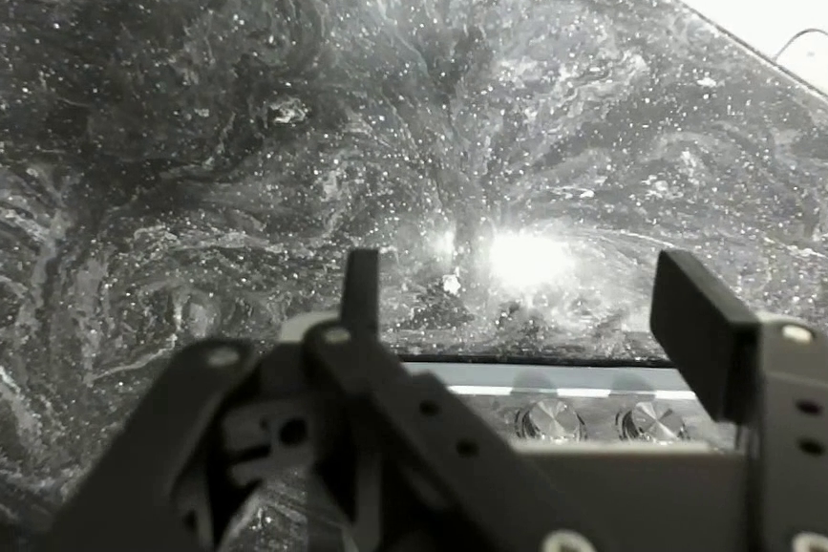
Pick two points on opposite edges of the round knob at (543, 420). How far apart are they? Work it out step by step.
Physical size ~ 3.6 cm
Endpoints: (518, 420), (582, 420)
Apparent size = 582 - 518 = 64 px
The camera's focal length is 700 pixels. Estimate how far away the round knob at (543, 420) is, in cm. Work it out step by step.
Depth = focal length * physical size / apparent size = 700 * 3.6 / 64 = 39.4 cm
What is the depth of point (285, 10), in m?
0.306
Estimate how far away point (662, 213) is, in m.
0.375
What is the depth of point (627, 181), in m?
0.363
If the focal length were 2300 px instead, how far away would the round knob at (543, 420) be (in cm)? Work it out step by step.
Depth = focal length * physical size / apparent size = 2300 * 3.6 / 64 = 129.4 cm
